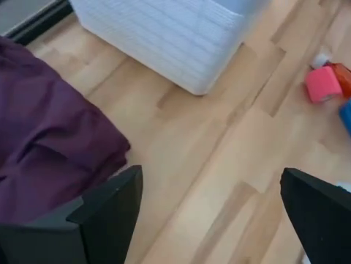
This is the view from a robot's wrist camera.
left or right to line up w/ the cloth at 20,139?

left

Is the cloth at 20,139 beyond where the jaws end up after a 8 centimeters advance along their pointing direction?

Yes.

